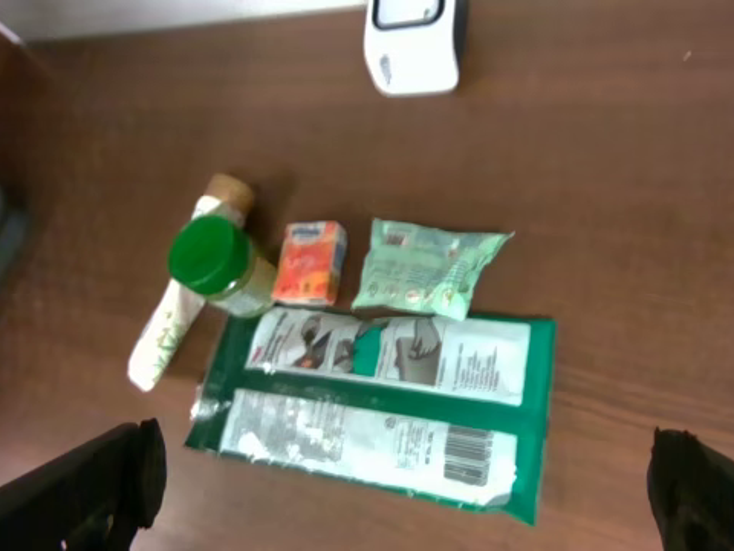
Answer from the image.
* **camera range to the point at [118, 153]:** 0.669 m
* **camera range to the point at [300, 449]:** 0.391 m
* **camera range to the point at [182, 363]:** 0.485 m
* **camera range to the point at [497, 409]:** 0.341 m
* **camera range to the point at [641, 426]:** 0.317 m
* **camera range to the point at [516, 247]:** 0.402 m
